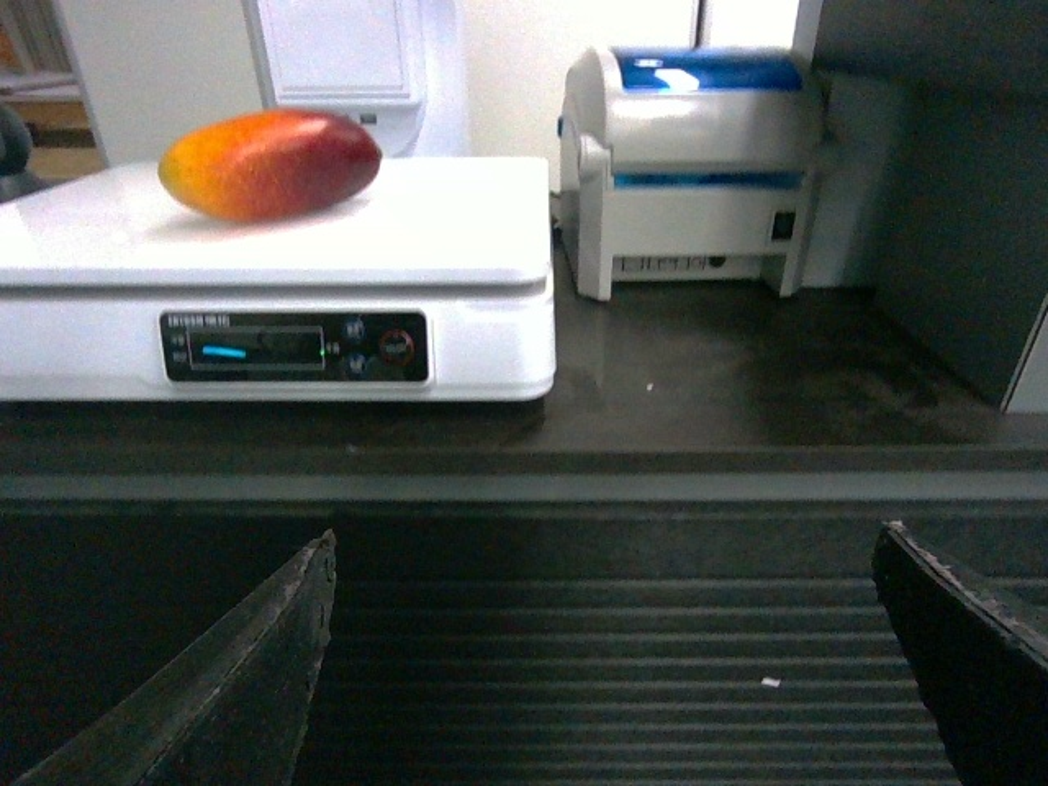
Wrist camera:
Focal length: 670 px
If you stood opposite the camera facing the lens, which side is the mango on, left or right? right
Should the operator aim the camera further right or left to frame the mango in the middle? left
